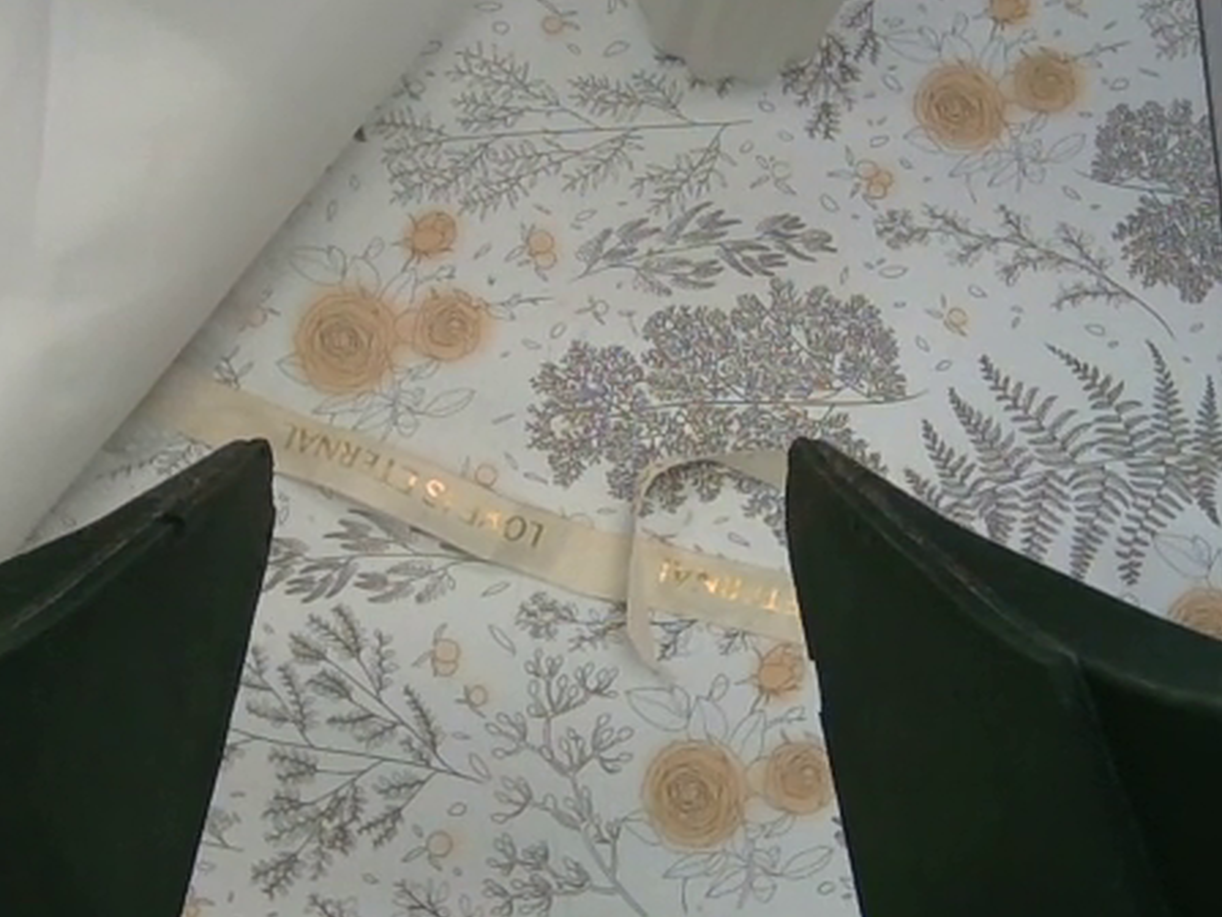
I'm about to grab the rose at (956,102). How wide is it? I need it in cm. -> Approximately 4cm.
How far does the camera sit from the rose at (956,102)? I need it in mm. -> 461mm.
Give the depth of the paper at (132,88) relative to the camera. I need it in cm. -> About 36cm from the camera.
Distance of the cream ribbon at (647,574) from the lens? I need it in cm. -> 42cm, roughly.
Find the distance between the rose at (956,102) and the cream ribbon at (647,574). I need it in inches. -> About 10in apart.
